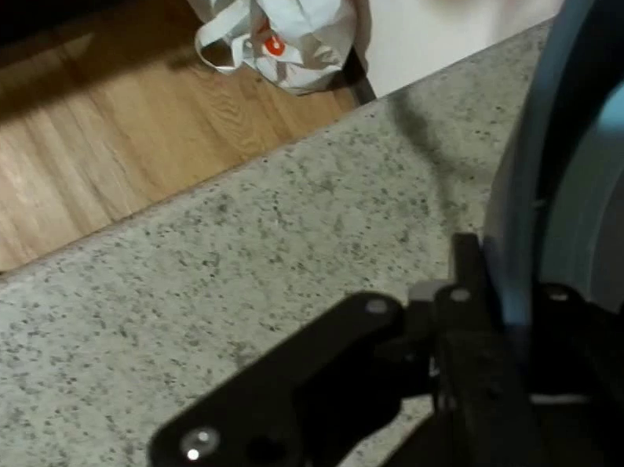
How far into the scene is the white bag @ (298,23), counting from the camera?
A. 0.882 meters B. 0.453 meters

A. 0.882 meters

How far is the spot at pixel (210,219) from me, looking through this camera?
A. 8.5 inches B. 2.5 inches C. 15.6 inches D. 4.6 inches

C. 15.6 inches

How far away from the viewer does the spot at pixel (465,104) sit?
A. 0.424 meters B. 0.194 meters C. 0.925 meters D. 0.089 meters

A. 0.424 meters

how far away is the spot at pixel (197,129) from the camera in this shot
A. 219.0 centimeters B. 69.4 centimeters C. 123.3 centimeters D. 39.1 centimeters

C. 123.3 centimeters

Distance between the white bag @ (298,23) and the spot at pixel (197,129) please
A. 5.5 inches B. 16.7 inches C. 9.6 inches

B. 16.7 inches

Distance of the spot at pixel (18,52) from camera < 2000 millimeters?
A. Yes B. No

A. Yes

